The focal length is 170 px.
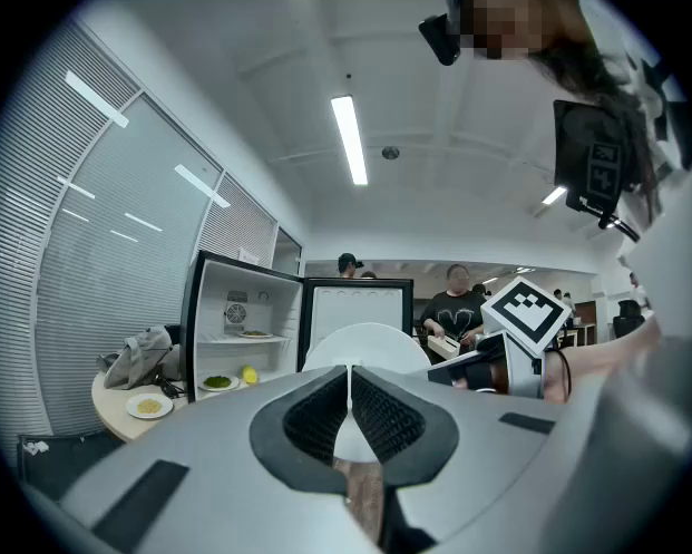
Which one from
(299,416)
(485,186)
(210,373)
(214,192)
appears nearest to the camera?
(299,416)

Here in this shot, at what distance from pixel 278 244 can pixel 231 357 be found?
2.340 metres

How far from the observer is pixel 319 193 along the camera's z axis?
319.1 centimetres

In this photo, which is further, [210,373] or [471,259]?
[471,259]

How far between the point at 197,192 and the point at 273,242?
1.223m

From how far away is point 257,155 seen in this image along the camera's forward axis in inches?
72.74

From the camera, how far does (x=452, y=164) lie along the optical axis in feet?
7.265

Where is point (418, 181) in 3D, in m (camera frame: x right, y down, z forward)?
(1.312, -1.749, 2.694)

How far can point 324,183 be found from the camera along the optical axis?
293.3 cm

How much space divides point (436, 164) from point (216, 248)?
329.0 centimetres

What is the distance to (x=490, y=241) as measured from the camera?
243.4 centimetres

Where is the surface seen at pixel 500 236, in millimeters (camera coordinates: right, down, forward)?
(2828, -749, 2401)

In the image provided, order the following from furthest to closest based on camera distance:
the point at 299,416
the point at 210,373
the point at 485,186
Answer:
the point at 485,186
the point at 210,373
the point at 299,416

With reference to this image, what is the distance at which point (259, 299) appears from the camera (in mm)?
726

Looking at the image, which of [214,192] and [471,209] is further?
[471,209]

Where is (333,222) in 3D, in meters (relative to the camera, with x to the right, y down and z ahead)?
(-0.239, -1.070, 3.201)

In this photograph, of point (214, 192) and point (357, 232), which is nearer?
point (214, 192)

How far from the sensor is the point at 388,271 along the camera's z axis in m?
3.424

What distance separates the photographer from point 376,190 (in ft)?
10.155

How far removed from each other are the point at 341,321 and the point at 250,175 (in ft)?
7.223

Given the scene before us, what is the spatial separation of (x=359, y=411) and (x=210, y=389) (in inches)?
22.87

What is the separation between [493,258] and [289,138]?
152.58 inches

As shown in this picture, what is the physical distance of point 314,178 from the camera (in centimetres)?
285.2
